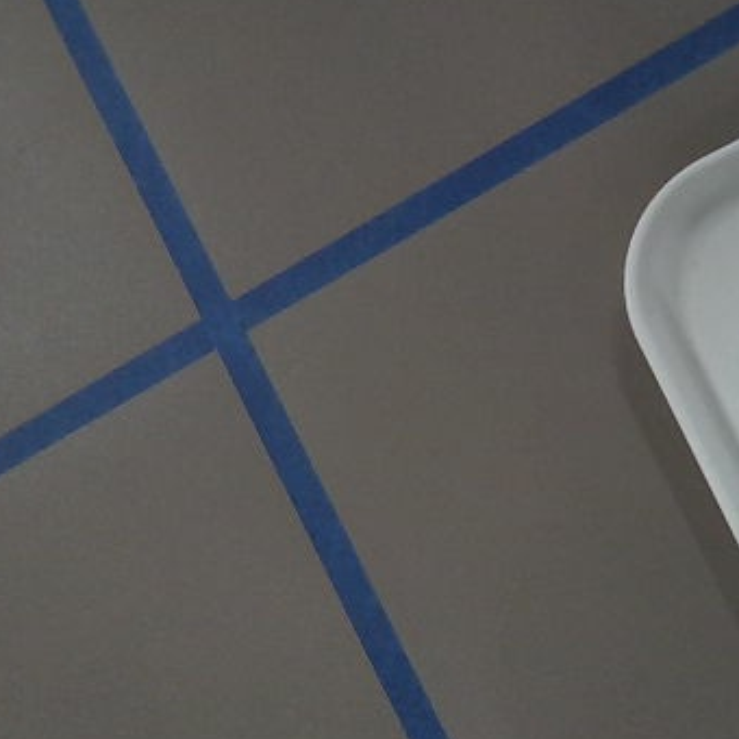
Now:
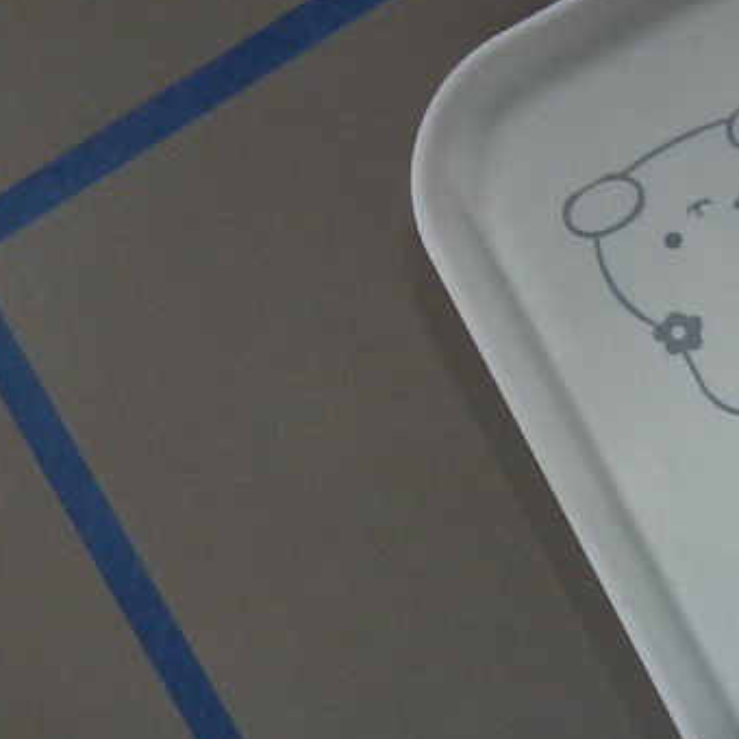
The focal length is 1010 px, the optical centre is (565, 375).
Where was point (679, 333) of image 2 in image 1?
out of view
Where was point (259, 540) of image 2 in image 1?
[477, 579]
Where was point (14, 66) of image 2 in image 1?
[289, 172]
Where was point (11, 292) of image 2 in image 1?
[278, 359]
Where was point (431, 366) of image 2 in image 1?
[631, 435]
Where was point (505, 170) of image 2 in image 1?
[701, 269]
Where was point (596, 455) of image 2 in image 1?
out of view
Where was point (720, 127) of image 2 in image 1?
out of view
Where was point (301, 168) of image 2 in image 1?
[525, 263]
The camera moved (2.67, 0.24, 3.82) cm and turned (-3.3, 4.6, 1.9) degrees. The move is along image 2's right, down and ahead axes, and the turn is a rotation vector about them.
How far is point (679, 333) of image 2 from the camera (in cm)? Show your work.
Same point in image 1: out of view, so can't triangulate
Estimated depth ~ 22.6 cm
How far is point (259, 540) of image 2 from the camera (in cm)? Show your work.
Same point in image 1: (477, 579)
Lens distortion: small
With the camera's turn undone = (477, 579) rotated by (3.3, -4.6, -1.9) degrees = (402, 525)
Shift in x = 402 - 259 = 143 px
Pixels from centre = 402 - 565 = -163 px
Depth = (focal length * move right - pixels from centre * move ahead) / shift = (1010 * 2.67 - (-163) * 3.82) / 143 = (2696.7 - (-622.66)) / 143 = 3319.36 / 143 = 23.2 cm
